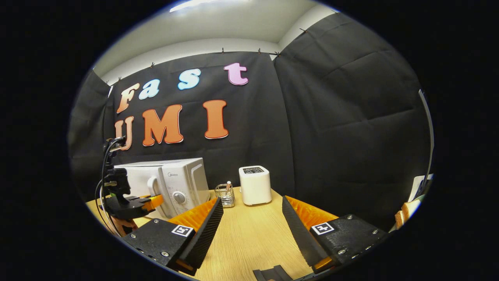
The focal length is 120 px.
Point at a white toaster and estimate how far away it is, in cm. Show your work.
Location: (255, 185)
Edge pixels: (240, 186), (270, 183)
Apparent span = sqrt((270 - 240)^2 + (186 - 183)^2) = 30 px
Real span ≈ 12.2 cm
Depth = focal length * real span / apparent span = 120 * 12.2 / 30 = 48.8 cm
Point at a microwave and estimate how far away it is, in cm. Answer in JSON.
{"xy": [171, 183], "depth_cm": 30.6}
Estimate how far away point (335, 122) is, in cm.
55.8
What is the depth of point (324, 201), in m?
0.592
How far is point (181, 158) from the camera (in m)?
0.722
